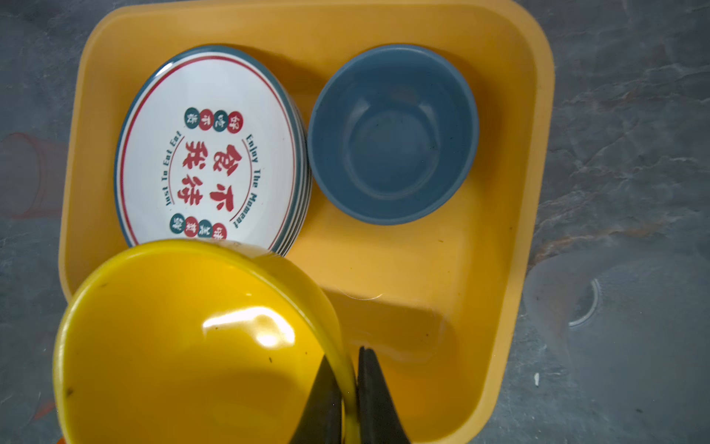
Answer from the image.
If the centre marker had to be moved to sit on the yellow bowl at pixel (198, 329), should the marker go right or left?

left

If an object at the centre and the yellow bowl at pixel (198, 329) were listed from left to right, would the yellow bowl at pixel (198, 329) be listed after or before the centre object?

before

